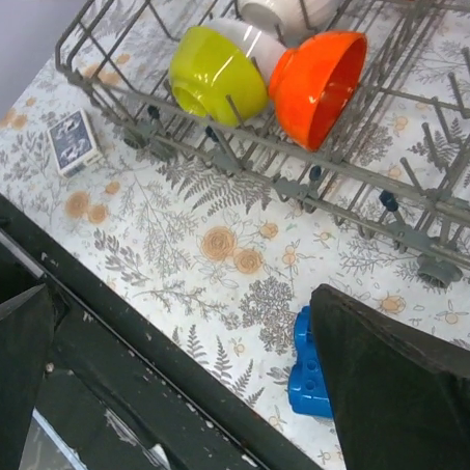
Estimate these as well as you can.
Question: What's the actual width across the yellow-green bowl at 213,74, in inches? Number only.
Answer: 4.0

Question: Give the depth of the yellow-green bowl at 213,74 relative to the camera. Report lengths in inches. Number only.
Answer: 16.5

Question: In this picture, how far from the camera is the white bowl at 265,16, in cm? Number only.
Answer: 45.2

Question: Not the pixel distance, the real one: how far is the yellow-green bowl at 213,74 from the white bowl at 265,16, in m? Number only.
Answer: 0.095

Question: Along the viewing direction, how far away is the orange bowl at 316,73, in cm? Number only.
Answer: 37.3

